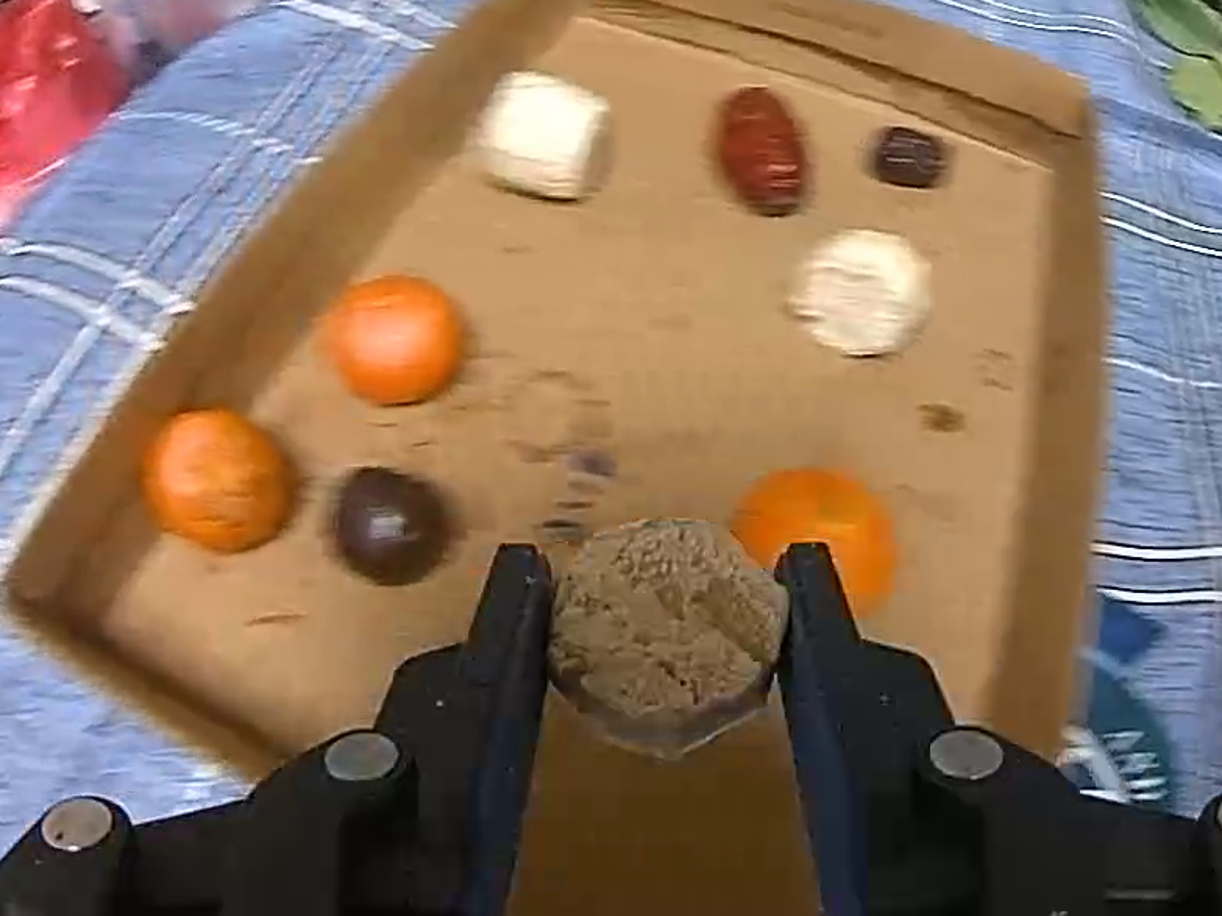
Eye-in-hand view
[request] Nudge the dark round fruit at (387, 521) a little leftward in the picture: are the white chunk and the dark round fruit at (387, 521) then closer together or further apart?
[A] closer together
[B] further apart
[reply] [B]
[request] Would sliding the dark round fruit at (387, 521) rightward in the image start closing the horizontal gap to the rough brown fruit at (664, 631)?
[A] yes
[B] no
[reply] [A]
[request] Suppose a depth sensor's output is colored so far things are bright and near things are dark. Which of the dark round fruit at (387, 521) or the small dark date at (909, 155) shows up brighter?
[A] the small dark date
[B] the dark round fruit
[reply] [A]
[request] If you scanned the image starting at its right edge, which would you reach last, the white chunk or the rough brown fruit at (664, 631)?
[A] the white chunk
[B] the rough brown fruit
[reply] [B]
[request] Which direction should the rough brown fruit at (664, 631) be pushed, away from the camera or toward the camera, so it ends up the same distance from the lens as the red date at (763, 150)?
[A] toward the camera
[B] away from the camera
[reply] [B]
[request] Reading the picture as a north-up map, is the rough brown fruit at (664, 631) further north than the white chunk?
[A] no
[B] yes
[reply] [A]
